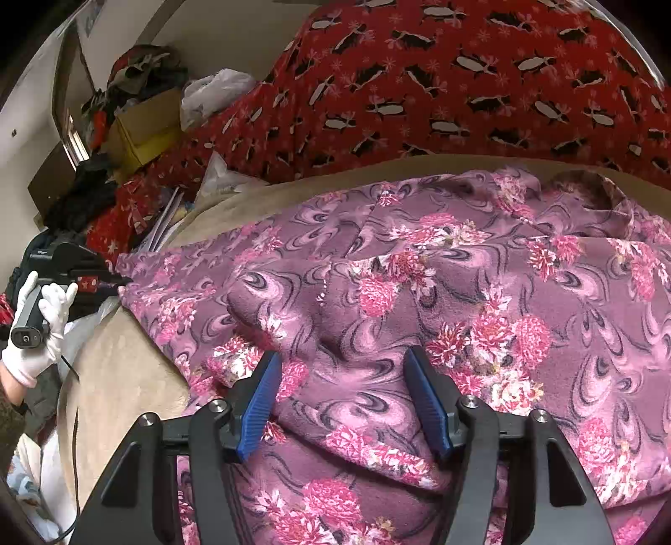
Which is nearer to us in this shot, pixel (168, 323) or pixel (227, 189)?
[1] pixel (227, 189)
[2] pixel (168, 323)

[2]

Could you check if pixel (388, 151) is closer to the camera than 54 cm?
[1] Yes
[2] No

[1]

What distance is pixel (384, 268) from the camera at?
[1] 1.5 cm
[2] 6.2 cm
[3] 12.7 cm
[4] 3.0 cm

[3]

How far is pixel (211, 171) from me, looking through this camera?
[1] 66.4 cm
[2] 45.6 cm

[2]

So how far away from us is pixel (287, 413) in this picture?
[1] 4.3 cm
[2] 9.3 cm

[2]

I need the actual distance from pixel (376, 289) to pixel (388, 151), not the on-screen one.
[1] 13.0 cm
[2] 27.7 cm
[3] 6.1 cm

[2]

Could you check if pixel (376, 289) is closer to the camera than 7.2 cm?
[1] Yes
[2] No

[2]

